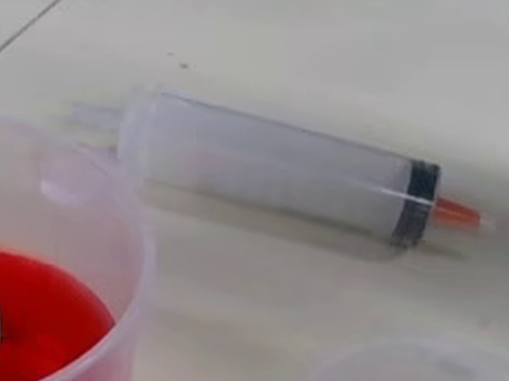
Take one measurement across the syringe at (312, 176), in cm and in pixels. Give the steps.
Actual size ≈ 18.7 cm
Edge pixels: (77, 117), (490, 222)
Apparent size = √((490 - 77)² + (222 - 117)²) = 426 px
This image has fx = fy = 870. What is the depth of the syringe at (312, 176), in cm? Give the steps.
Depth = focal length · actual size / apparent size = 870 · 18.7 / 426 = 38.2 cm
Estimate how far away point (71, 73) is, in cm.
41.5
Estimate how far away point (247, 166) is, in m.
0.35
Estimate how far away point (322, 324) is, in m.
0.31
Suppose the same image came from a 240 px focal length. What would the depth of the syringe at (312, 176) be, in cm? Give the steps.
Depth = focal length · actual size / apparent size = 240 · 18.7 / 426 = 10.5 cm
